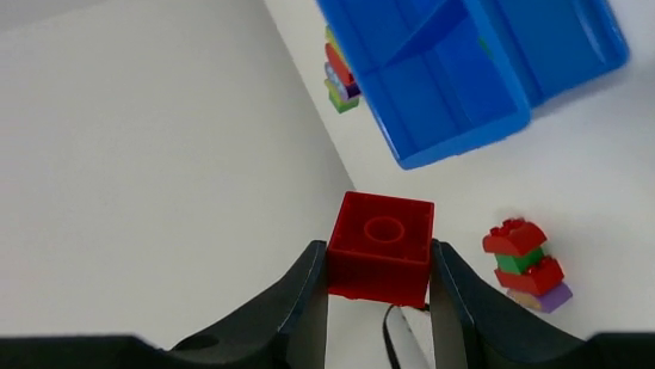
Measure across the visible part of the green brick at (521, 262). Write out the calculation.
Real span: about 4.0 cm
Edges: (499, 266), (540, 259)
Apparent span = sqrt((540 - 499)^2 + (266 - 259)^2) = 42 px
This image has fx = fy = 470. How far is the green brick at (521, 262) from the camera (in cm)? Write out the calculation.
Distance = focal length * real span / apparent span = 470 * 4.0 / 42 = 44.8 cm
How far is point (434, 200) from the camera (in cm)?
59.7
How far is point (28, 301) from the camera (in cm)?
79.4
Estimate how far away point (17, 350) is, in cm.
3.3
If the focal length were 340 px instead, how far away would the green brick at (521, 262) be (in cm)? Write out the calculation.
Distance = focal length * real span / apparent span = 340 * 4.0 / 42 = 32.4 cm
